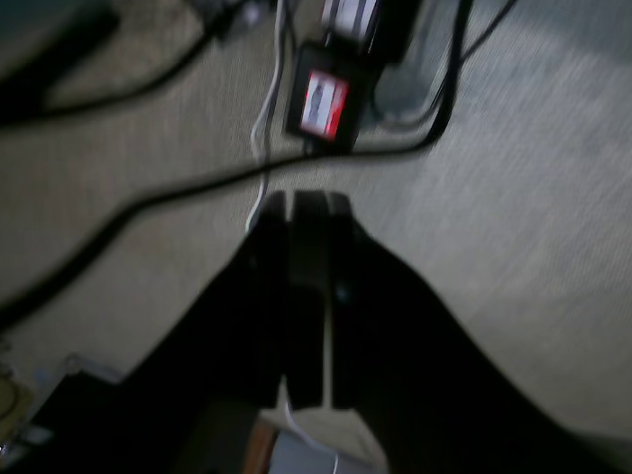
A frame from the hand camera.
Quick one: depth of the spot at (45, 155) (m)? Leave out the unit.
1.040
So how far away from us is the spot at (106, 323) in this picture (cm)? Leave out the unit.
138.7
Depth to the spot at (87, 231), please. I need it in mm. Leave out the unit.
1165
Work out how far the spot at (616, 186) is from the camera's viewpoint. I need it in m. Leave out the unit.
0.696
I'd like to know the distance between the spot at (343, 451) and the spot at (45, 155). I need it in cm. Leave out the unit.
119.7
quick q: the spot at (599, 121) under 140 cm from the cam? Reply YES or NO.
YES
